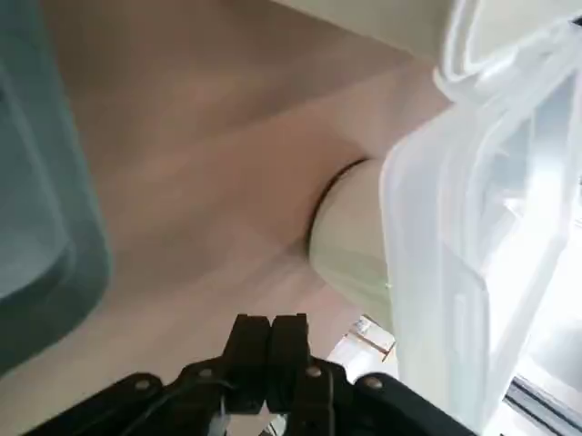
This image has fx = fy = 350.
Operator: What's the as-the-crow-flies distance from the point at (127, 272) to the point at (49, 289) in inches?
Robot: Around 1.5 inches.
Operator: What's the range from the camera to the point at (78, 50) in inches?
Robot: 4.6 inches from the camera.
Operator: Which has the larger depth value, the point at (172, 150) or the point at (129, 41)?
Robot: The point at (172, 150) is further.
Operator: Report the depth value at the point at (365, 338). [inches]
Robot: 97.3 inches, roughly.
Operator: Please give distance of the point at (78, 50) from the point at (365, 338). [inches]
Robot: Roughly 101.5 inches.
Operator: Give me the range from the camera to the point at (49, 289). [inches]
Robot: It's about 5.8 inches away.
